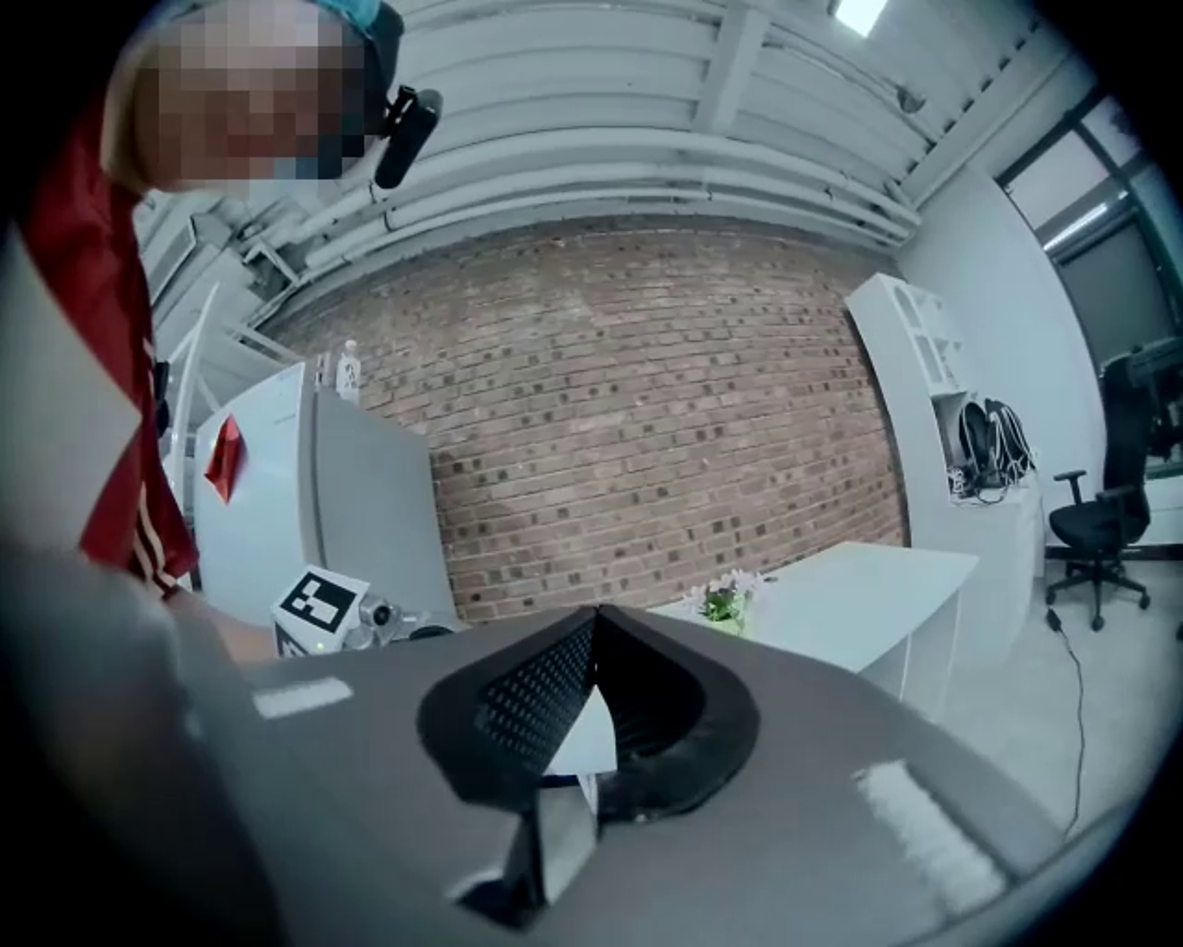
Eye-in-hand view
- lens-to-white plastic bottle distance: 55.8 cm
